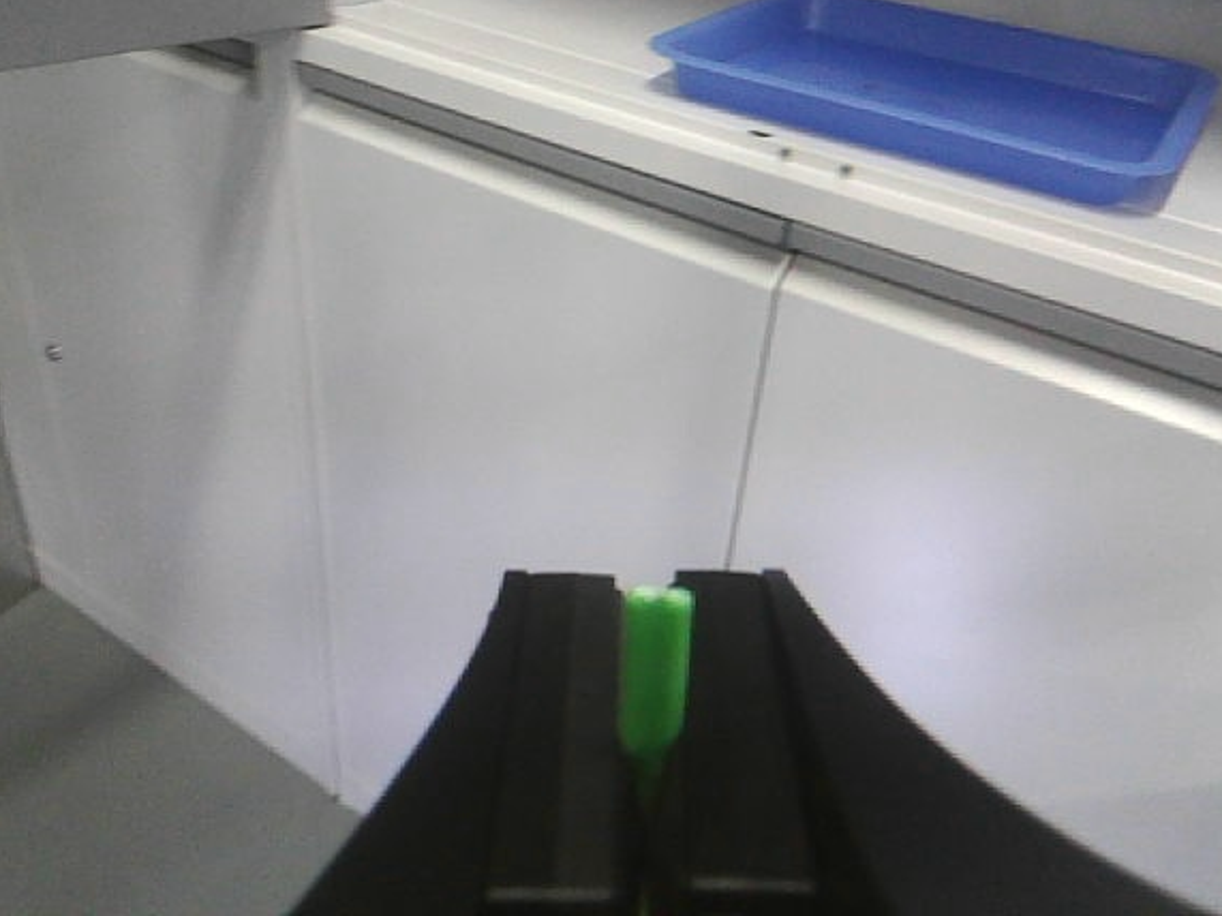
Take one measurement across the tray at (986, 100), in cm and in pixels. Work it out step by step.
Physical size ≈ 33.2 cm
Edge pixels: (671, 32), (1192, 145)
Size in pixels = √((1192 − 671)² + (145 − 32)²) = 533 px
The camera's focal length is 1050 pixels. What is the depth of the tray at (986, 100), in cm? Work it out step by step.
Depth = focal length × physical size / size in pixels = 1050 × 33.2 / 533 = 65.4 cm
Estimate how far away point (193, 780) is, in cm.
127.1
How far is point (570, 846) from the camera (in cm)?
7.7
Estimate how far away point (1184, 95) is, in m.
0.735
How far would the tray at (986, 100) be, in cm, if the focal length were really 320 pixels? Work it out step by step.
Depth = focal length × physical size / size in pixels = 320 × 33.2 / 533 = 19.9 cm
